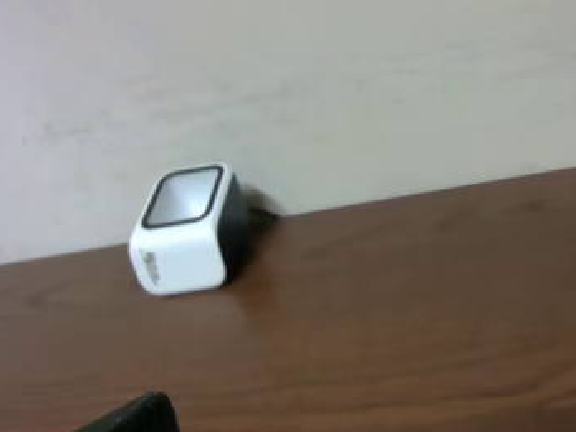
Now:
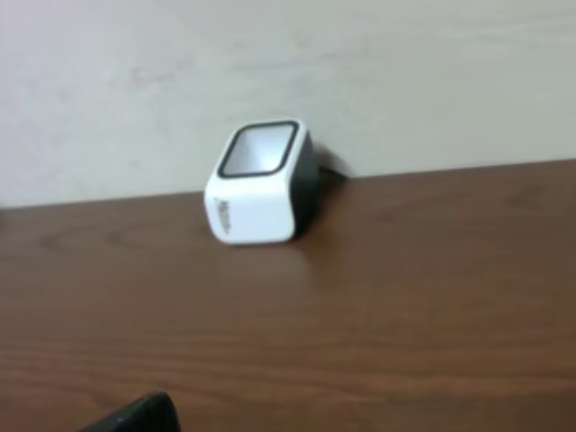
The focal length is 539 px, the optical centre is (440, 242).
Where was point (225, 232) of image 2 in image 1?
[154, 283]
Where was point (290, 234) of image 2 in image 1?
[221, 279]
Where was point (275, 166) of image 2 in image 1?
[201, 212]
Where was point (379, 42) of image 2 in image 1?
[299, 81]
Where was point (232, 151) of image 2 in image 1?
[156, 200]
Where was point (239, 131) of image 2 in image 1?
[162, 180]
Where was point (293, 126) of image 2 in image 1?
[218, 170]
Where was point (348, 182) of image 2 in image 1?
[280, 221]
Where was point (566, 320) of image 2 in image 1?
[496, 339]
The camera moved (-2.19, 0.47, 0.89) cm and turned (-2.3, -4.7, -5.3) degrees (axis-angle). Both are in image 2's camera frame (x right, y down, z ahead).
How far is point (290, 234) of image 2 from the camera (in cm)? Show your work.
Same point in image 1: (221, 279)
Lens distortion: small
Corrected for the turn = (221, 279) rotated by (2.3, 4.7, 5.3) degrees = (270, 239)
Parallax in x = 270 - 290 = -20 px
Pixels from centre = 270 - 440 = -170 px
Depth = (focal length * move right - pixels from centre * move ahead) / parallax = (539 * (-2.19) - (-170) * 0.89) / (-20) = (-1180.41 - (-151.3)) / (-20) = -1029.11 / (-20) = 51.5 cm
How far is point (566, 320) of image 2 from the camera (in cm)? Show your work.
Same point in image 1: (496, 339)
Lens distortion: small
Corrected for the turn = (496, 339) rotated by (2.3, 4.7, 5.3) degrees = (532, 325)
Parallax in x = 532 - 566 = -34 px
Pixels from centre = 532 - 440 = 92 px
Depth = (focal length * move right - pixels from centre * move ahead) / parallax = (539 * (-2.19) - 92 * 0.89) / (-34) = (-1180.41 - 81.88) / (-34) = -1262.29 / (-34) = 37.1 cm
